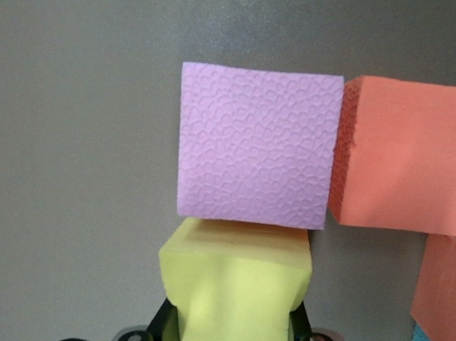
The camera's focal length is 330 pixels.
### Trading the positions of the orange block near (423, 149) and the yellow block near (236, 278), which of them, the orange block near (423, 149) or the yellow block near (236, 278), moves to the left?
The orange block.

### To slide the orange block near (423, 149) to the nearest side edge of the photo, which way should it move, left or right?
Right.

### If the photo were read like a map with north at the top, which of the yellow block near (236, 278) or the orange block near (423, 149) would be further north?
The orange block.

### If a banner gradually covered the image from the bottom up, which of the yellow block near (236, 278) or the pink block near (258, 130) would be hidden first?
The yellow block.

